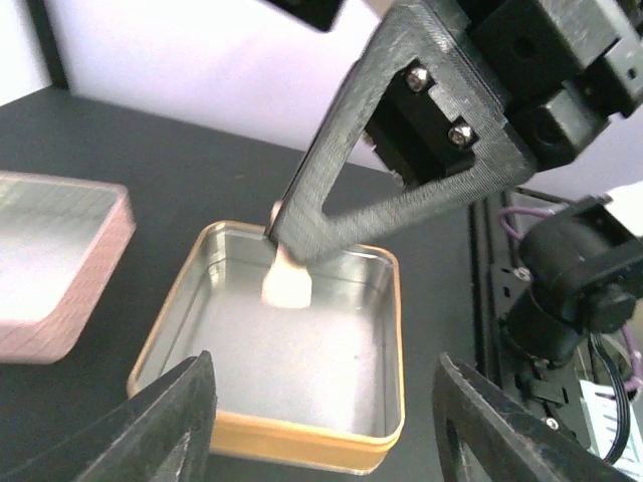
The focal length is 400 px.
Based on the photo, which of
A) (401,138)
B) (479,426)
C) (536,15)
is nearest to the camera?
(479,426)

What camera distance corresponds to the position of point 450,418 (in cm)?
8.2

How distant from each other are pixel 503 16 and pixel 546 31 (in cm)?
1.2

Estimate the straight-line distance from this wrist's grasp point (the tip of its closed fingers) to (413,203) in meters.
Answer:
0.058

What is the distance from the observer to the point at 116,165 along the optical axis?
0.514 meters

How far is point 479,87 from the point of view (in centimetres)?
11.4

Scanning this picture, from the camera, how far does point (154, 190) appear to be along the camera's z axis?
0.486 metres

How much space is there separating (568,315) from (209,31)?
59.0 cm

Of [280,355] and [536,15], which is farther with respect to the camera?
[280,355]

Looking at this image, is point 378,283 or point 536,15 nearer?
point 536,15

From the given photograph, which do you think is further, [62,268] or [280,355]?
[62,268]

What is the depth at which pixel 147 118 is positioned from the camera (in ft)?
2.013

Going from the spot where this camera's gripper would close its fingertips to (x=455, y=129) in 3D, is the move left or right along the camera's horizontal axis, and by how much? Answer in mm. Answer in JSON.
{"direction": "right", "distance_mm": 40}

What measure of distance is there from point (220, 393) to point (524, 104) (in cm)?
28.5

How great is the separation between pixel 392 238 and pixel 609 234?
0.233m

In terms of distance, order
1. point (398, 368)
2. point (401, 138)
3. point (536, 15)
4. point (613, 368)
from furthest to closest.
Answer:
point (613, 368), point (398, 368), point (401, 138), point (536, 15)

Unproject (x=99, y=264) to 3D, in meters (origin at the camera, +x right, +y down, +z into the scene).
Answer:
(-0.201, 0.019, 0.353)

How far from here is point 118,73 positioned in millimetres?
664

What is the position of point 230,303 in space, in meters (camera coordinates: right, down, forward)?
(-0.087, 0.056, 0.371)

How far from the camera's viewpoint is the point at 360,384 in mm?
331

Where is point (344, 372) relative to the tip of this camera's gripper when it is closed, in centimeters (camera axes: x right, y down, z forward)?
(1.7, 7.7, 24.1)

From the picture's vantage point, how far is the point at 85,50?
0.653 meters

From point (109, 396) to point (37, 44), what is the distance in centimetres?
63.8

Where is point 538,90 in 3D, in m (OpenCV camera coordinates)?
(0.061, -0.044, 0.111)

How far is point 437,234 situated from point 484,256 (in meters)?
0.063

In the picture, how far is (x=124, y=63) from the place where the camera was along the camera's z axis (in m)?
0.650

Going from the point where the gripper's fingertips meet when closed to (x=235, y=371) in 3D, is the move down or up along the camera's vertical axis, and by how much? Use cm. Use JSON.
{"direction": "down", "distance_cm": 7.1}
